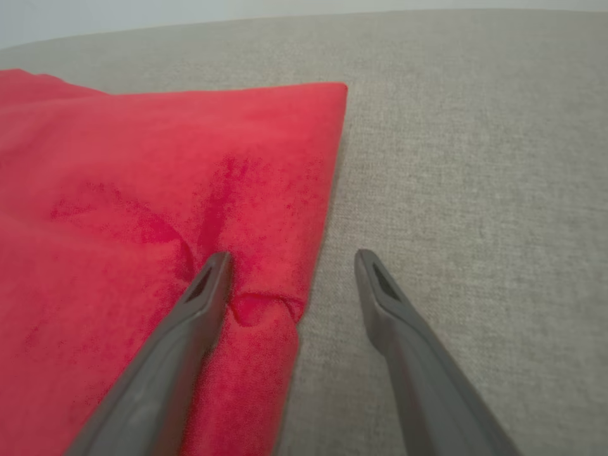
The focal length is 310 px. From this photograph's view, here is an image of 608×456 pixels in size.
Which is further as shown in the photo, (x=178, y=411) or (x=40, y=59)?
(x=40, y=59)

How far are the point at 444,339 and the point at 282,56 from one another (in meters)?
0.216

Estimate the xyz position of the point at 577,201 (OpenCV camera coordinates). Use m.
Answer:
(0.103, -0.010, 0.114)

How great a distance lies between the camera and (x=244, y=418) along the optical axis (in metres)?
0.081

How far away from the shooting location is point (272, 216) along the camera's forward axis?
10.9 centimetres

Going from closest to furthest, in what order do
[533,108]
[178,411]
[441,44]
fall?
1. [178,411]
2. [533,108]
3. [441,44]

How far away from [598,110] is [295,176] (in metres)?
0.148

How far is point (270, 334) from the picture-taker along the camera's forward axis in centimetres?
9.5

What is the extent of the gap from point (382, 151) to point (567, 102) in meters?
0.095

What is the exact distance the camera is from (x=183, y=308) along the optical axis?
0.081 metres

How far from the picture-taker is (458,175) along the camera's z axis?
13.0 centimetres

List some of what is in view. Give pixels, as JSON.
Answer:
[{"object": "folded red garment", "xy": [87, 208]}]

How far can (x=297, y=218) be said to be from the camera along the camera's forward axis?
0.360ft

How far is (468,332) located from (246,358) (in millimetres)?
69

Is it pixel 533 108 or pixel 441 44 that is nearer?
pixel 533 108

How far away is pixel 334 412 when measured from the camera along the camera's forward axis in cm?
8.6

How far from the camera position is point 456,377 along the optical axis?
0.205 ft

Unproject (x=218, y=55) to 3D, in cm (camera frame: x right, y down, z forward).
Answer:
(-6.6, -13.4, 24.9)
